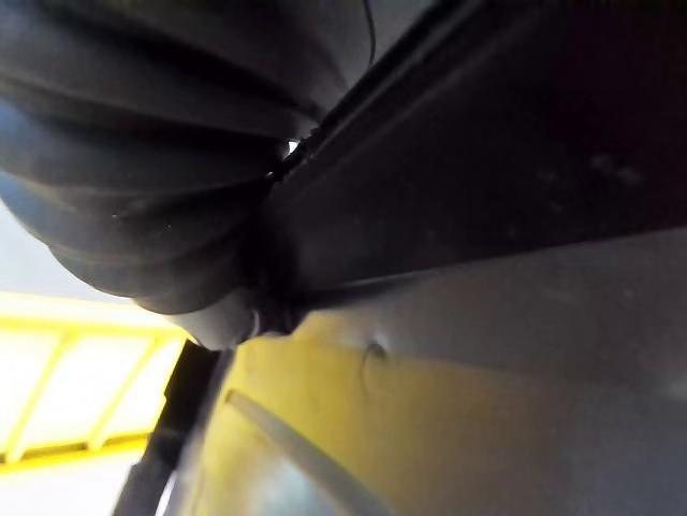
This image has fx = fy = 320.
Operator: Is it the case that point (245,458) lies farther from the camera than point (437,277)? Write 1 for yes and 0 for no.
Robot: 1
Operator: From the camera's point of view, is point (324,380) or point (566,397) farther away?
Robot: Point (324,380) sits farther back.
Operator: Tell me the distance from the camera to point (569,29). No need to be exact.
Robot: The camera is 3 centimeters from point (569,29).
Operator: Measure the straight-line distance from point (566,397) to point (569,29). No need to be exact.
Robot: The distance is about 3 centimeters.
